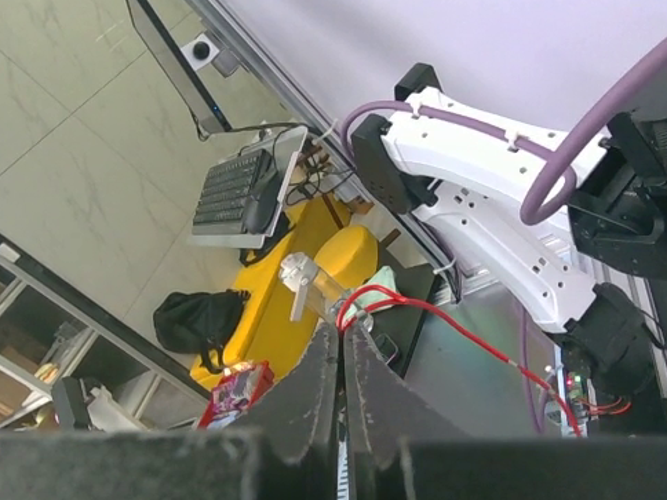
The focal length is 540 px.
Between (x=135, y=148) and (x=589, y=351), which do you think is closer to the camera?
(x=589, y=351)

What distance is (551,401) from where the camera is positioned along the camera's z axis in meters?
0.66

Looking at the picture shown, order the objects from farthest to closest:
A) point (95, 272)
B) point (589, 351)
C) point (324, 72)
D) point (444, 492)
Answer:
point (95, 272) > point (324, 72) > point (589, 351) > point (444, 492)

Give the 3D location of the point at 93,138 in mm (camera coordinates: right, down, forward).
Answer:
(-1213, -563, 2752)

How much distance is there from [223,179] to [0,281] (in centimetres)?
189.5

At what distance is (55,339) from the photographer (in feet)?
8.53

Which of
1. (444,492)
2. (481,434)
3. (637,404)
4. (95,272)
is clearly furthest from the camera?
(95,272)

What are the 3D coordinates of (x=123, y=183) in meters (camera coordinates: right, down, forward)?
(-1.077, -0.338, 2.791)

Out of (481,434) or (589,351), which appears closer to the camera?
(589,351)

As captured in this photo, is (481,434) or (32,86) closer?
(481,434)

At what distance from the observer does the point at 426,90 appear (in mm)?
452

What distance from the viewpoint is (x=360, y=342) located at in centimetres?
12.4

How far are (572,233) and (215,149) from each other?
10.233 ft

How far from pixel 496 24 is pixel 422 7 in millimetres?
97

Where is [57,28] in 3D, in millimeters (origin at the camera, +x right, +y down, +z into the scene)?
(-1415, -1136, 2807)

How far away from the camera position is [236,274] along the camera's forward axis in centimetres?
311.9

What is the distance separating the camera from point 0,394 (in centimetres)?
238.5

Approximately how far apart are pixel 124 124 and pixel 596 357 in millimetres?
2852

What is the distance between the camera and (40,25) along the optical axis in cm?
274.3

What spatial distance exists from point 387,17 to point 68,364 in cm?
228.6

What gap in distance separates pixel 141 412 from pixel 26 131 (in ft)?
4.65

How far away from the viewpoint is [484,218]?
1.694ft

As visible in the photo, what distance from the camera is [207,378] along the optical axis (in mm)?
2543
